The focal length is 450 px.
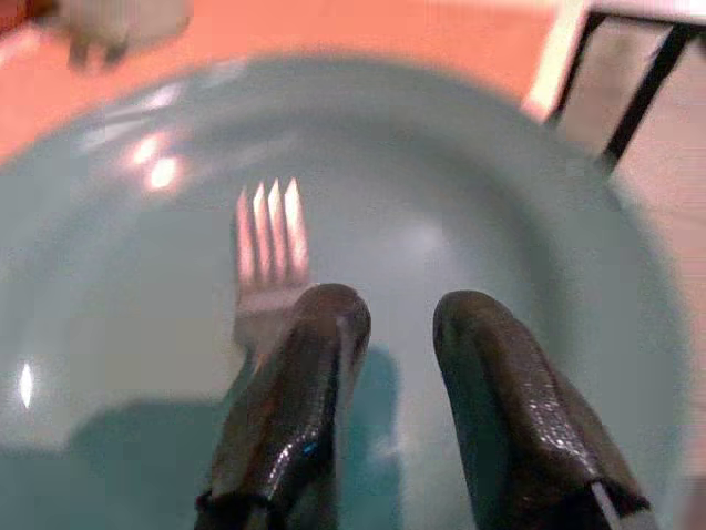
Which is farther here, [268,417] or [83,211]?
[83,211]

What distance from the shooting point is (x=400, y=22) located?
0.281m

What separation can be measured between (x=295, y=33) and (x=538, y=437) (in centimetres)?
28.5

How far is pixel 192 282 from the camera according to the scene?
15.6 cm

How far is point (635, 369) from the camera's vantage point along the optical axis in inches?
4.28

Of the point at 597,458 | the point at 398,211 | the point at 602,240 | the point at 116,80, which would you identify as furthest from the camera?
the point at 116,80

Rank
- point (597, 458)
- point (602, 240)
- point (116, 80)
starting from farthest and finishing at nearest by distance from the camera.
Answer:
point (116, 80) → point (602, 240) → point (597, 458)

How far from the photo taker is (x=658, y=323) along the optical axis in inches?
4.43

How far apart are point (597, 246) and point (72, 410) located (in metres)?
0.158

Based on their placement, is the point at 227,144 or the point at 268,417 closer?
the point at 268,417

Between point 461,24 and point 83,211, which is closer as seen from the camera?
point 83,211

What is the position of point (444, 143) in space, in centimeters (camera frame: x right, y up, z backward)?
(3.3, 4.3, -15.9)

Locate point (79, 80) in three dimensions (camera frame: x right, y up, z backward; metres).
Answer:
(-0.162, 0.110, -0.270)

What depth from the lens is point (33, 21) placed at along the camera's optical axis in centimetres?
30.4

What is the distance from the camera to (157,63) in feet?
0.902

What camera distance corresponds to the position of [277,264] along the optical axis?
0.508ft

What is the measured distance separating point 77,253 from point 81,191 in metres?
0.025

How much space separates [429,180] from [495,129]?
29 millimetres

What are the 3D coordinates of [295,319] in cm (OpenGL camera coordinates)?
(-1.1, -1.0, -8.4)

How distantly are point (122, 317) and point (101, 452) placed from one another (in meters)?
0.042

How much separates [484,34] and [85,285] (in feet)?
0.812

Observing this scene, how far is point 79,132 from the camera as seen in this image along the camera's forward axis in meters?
0.176

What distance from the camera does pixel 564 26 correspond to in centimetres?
26.6
